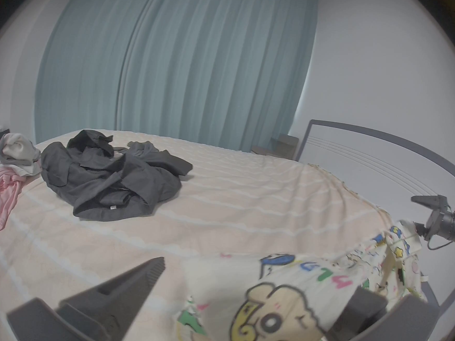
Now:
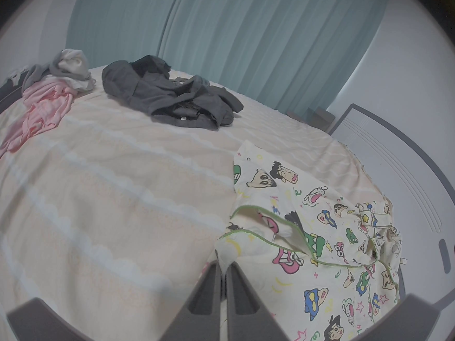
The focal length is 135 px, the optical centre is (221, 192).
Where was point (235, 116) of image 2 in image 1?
[184, 179]
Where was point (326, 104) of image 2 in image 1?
[287, 128]
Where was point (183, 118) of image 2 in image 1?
[113, 207]
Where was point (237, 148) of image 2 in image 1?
[179, 235]
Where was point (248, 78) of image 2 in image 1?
[206, 126]
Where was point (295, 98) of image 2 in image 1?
[256, 133]
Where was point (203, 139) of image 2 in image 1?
[130, 236]
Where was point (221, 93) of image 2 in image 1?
[161, 158]
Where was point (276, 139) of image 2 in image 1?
[236, 194]
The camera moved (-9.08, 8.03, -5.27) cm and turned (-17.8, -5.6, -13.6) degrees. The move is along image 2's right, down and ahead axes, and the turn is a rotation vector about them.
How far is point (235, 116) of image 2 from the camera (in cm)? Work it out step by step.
Match in image 1: (184, 179)
Lens distortion: too large to triangulate
Estimated depth ≈ 42.7 cm
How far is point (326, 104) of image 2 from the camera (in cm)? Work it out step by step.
Match in image 1: (287, 128)
Lens distortion: too large to triangulate
Estimated depth ≈ 103.8 cm
